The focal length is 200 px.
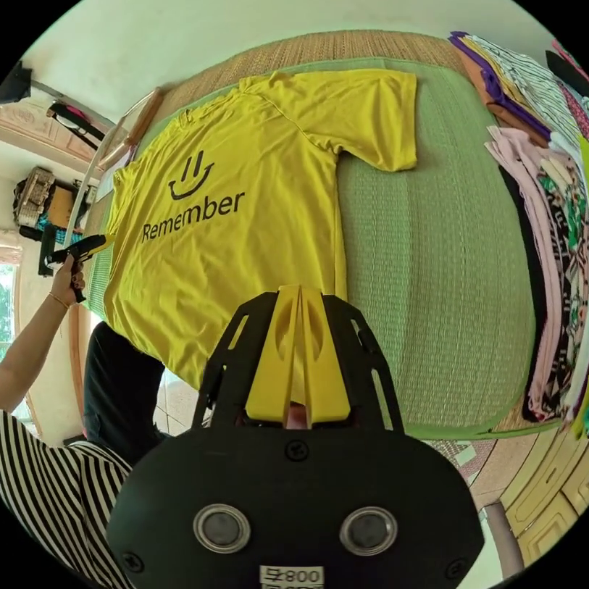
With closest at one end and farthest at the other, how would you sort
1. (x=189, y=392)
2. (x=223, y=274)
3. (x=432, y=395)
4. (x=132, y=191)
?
(x=432, y=395) < (x=223, y=274) < (x=132, y=191) < (x=189, y=392)

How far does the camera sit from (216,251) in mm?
331

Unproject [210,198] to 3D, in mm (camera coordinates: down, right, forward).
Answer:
(-191, -168, 359)

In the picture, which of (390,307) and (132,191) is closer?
(390,307)

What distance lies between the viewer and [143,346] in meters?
0.366

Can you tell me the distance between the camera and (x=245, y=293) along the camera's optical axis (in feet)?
0.981

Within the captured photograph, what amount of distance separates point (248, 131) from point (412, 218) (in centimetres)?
37.5

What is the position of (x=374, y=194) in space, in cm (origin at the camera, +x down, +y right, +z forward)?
(-14.3, 11.5, 25.7)

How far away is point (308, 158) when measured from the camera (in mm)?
290

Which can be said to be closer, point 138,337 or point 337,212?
point 337,212

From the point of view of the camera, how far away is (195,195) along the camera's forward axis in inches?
14.83

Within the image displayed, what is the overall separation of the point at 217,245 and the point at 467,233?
15.34 inches

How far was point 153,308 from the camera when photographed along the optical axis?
1.241 ft

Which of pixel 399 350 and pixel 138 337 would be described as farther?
pixel 138 337

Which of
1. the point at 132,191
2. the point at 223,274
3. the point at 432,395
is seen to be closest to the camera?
the point at 432,395

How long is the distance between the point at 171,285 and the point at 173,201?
0.691ft

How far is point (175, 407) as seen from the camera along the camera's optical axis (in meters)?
1.075

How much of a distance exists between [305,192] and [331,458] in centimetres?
31.4

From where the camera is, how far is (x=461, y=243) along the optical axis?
21.1 cm

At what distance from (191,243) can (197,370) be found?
23.5cm

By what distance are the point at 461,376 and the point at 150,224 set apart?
69.7 cm

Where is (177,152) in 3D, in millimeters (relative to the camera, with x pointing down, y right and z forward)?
(-395, -330, 430)

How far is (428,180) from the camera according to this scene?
0.756ft
